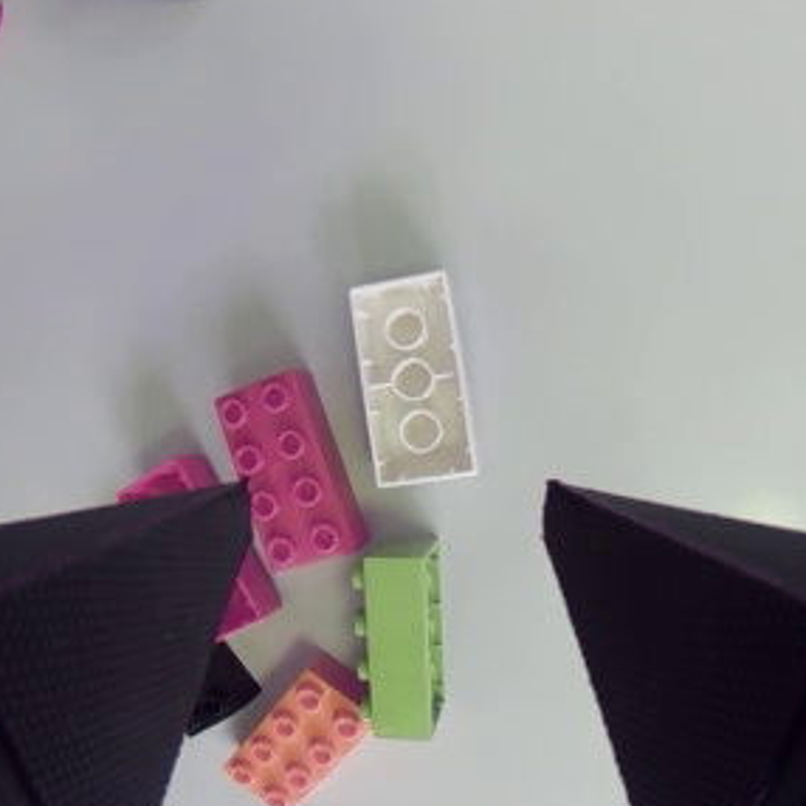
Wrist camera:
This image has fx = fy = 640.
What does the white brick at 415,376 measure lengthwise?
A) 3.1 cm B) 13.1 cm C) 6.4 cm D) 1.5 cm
C
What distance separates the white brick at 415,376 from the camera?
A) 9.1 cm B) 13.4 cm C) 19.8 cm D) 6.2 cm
C
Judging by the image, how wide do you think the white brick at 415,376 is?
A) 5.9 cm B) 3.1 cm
B
